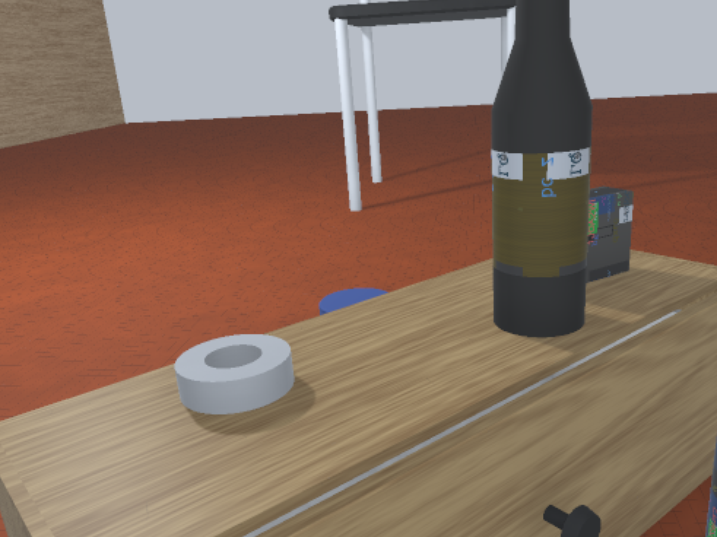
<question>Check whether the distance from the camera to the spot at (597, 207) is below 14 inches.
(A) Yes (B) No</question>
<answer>(B) No</answer>
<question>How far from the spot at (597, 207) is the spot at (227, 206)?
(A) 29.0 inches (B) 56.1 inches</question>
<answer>(B) 56.1 inches</answer>
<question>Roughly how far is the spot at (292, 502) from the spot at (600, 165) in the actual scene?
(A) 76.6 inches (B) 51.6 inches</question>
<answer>(A) 76.6 inches</answer>
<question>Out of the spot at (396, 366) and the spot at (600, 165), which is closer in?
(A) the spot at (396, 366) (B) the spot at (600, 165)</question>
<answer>(A) the spot at (396, 366)</answer>
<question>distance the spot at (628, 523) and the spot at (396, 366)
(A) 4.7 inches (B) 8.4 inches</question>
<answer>(B) 8.4 inches</answer>
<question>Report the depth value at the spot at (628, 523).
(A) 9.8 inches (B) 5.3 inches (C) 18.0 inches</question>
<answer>(C) 18.0 inches</answer>
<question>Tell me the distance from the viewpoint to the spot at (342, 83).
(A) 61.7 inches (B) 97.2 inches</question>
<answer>(A) 61.7 inches</answer>
